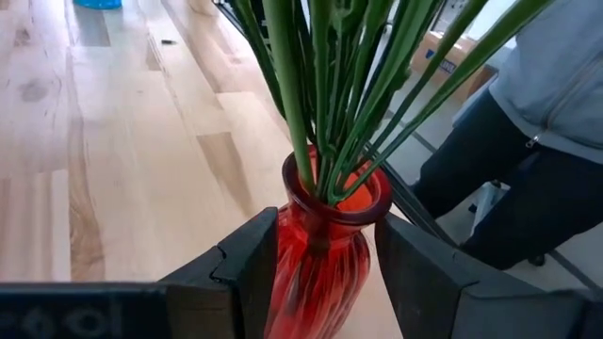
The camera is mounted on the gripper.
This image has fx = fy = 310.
Measured from the fingertips, the red vase at [324, 250] is 9 mm away.
